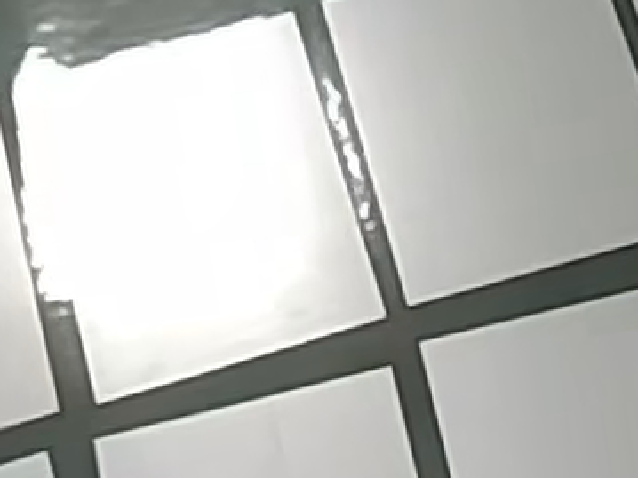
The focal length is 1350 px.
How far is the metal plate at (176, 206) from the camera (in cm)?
37.2
